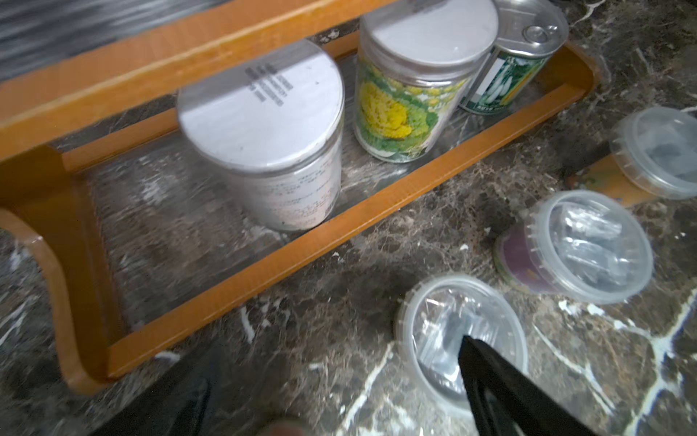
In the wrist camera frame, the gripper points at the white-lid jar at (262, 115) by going up.
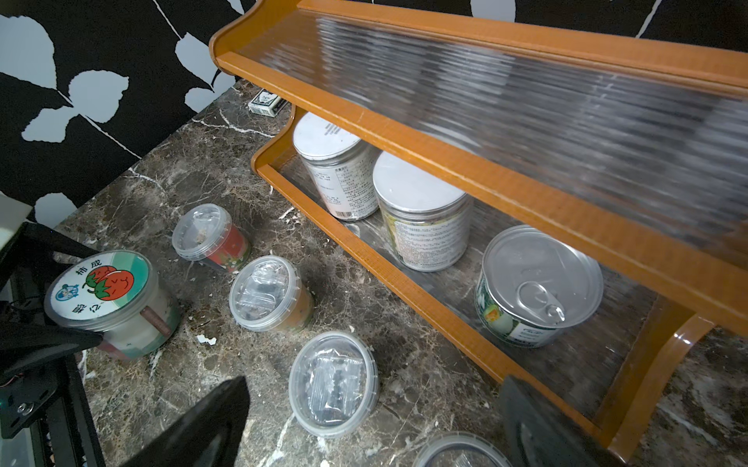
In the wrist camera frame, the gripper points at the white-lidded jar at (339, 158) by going up.
